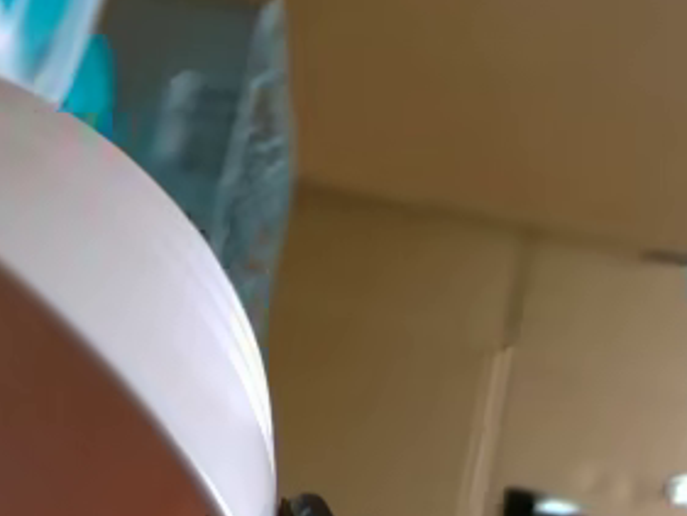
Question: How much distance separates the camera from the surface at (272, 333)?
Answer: 118.0 cm

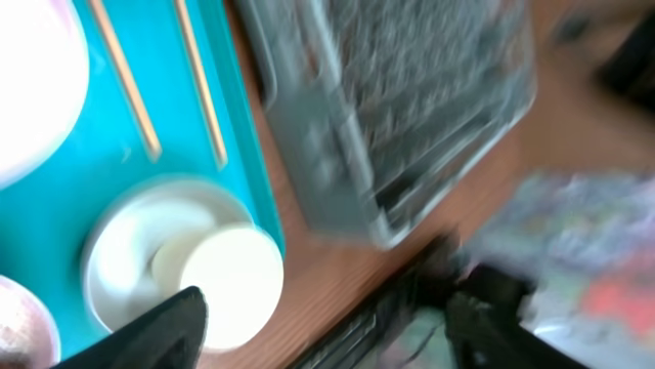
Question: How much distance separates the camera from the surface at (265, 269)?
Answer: 23.8 cm

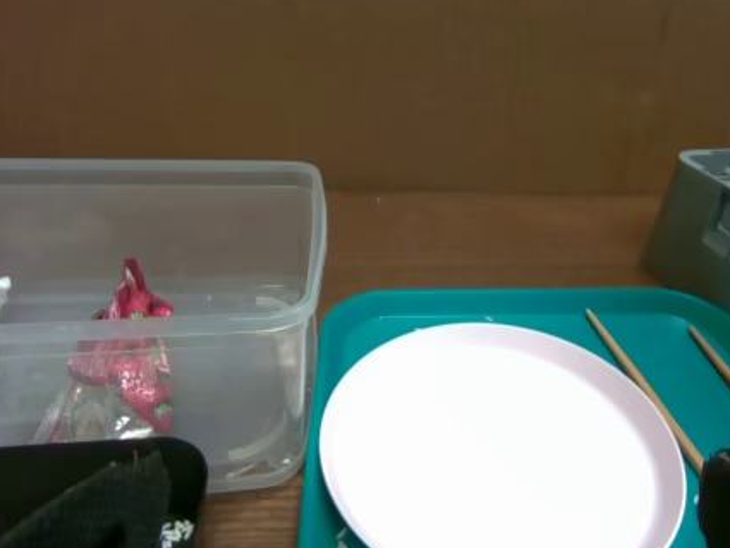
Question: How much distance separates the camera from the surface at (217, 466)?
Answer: 28.1 cm

